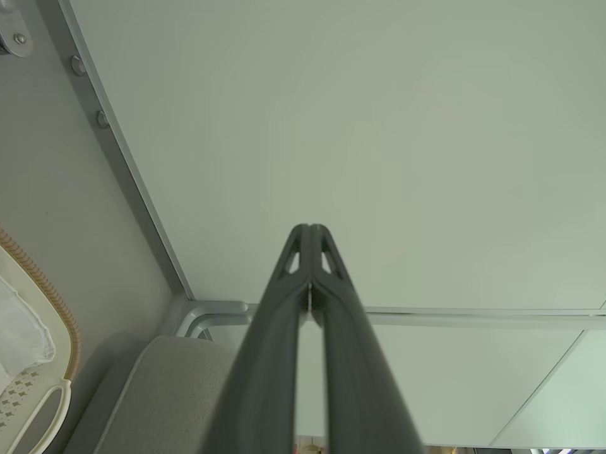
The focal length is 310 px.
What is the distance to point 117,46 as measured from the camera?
19.67 inches

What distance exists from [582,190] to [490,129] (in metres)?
0.238

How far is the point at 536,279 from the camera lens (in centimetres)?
73.5

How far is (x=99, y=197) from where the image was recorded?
0.649 meters

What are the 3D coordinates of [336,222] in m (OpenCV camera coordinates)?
(0.079, -0.012, 0.691)

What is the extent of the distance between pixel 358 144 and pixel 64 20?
55.4cm

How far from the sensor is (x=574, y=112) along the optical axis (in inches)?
19.10

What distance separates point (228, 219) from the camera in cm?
72.0

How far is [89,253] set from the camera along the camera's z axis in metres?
0.622

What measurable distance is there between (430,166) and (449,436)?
1365 mm

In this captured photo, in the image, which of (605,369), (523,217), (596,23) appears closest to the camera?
(596,23)

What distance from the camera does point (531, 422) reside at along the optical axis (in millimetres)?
1211

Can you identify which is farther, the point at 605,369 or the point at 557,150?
the point at 605,369

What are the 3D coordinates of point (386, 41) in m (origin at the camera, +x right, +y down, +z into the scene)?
(0.128, -0.284, 0.458)

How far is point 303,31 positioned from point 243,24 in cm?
9.4

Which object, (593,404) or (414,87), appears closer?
(414,87)

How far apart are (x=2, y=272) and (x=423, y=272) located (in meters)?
0.777

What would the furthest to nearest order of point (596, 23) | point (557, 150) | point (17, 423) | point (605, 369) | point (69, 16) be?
point (605, 369) > point (557, 150) > point (69, 16) > point (596, 23) > point (17, 423)

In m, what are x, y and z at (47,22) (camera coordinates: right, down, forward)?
(-0.450, -0.361, 0.506)

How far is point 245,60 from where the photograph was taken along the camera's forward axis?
0.497 m

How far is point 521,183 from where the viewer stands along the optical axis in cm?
57.8

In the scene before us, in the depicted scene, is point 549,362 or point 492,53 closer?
point 492,53

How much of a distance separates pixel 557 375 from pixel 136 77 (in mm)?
1405
